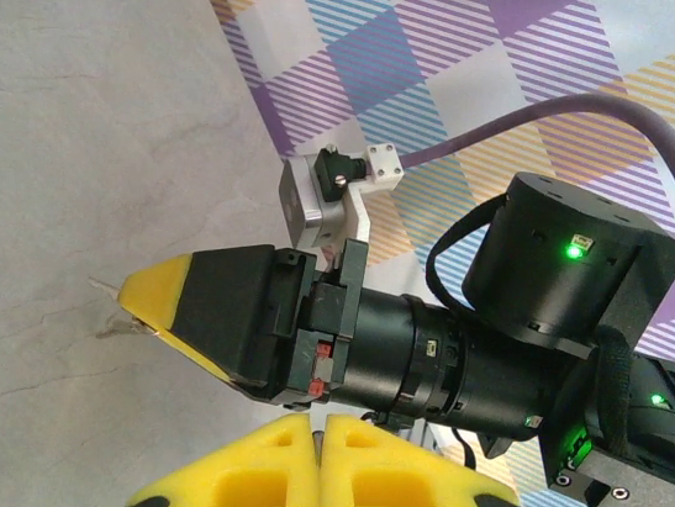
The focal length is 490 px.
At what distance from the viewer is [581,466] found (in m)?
0.20

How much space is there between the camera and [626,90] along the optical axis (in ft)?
1.65

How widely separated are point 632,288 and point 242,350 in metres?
0.16

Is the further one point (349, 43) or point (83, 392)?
point (349, 43)

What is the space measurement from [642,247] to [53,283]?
0.26m

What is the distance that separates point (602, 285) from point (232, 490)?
0.17 m

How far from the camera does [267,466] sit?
0.07 metres

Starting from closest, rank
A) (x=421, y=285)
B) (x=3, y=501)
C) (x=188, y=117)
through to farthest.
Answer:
(x=3, y=501), (x=188, y=117), (x=421, y=285)

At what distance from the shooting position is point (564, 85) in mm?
517

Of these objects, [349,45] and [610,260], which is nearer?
[610,260]

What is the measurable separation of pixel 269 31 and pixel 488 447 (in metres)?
0.53

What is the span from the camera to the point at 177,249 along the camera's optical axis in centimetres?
31.7

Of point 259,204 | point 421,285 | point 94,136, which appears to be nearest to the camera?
point 94,136

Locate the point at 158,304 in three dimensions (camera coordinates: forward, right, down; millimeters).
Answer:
(201, -76, 21)

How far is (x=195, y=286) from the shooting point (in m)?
0.20

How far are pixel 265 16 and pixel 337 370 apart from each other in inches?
20.84

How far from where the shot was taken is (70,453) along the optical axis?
0.20 metres

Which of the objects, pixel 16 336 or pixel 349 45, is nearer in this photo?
pixel 16 336

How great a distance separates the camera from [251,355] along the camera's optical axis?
0.659 ft

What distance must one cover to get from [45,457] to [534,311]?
0.21 meters

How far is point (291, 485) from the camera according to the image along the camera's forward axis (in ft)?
0.22

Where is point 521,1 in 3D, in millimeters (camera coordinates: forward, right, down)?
(510, 190, -260)

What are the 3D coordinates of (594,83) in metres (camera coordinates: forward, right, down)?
(0.509, 0.263, -0.175)
